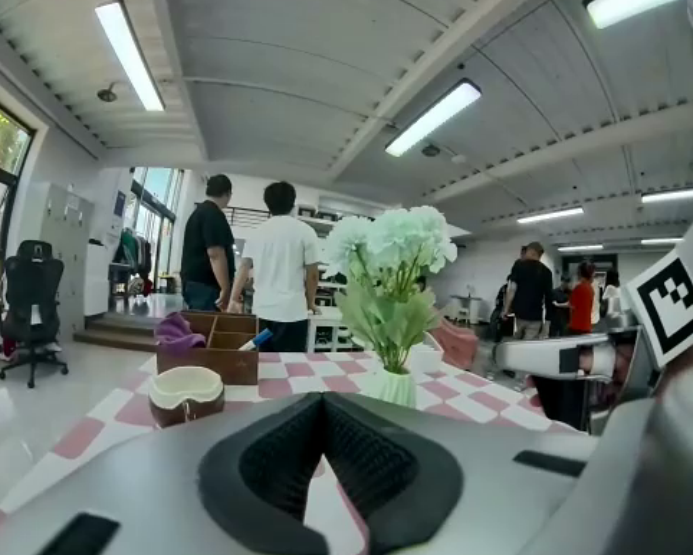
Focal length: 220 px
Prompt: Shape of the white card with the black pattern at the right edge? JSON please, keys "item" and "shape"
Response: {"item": "white card with black pattern", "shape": "square"}

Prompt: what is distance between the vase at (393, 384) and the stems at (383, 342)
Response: Roughly 0.04 m.

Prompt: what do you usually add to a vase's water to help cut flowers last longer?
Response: flower food, or a little sugar

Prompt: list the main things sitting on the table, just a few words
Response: flowers, cup, divided box, marker

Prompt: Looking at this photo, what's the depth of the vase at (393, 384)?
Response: Roughly 0.19 m.

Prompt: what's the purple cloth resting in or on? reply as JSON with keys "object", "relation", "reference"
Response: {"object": "purple cloth", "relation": "in", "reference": "brown compartment box"}

